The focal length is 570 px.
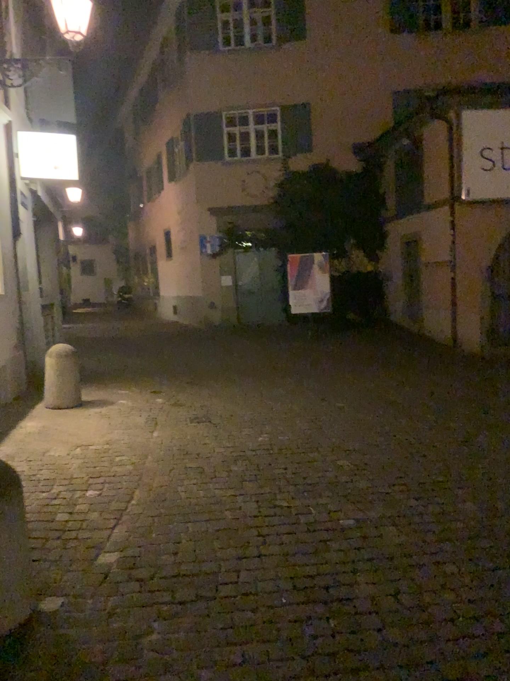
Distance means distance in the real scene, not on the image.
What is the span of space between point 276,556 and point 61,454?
231 centimetres

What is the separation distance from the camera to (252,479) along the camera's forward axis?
400 centimetres

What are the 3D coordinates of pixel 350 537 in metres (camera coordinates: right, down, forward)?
(0.53, 1.13, 3.12)

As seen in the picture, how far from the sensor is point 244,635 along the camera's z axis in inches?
89.4

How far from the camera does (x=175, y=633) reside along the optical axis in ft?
7.50

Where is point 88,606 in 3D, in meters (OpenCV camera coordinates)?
(-0.73, 1.20, 2.48)

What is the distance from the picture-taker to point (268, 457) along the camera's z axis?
4426mm

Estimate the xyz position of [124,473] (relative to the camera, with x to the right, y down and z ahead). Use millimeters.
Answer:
(-935, 1016, 4094)

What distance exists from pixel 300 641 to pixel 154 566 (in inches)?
35.0

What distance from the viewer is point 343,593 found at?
8.44ft

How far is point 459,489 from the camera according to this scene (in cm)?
380

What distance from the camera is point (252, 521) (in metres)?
3.33

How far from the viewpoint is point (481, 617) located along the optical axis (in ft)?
7.95

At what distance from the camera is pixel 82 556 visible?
2.92m

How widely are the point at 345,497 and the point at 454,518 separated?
0.68 metres
